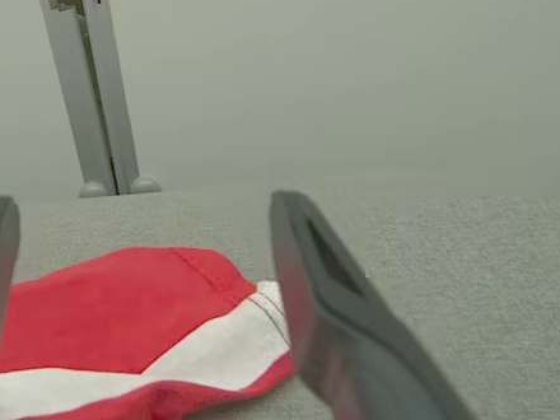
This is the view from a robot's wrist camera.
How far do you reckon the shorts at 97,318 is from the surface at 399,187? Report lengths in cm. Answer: about 26cm
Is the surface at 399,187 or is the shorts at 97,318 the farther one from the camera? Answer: the surface at 399,187
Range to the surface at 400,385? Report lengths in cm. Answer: about 8cm
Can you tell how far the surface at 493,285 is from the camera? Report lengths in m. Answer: about 0.37m
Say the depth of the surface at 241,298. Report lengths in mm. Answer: about 328mm
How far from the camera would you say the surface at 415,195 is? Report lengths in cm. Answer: about 47cm
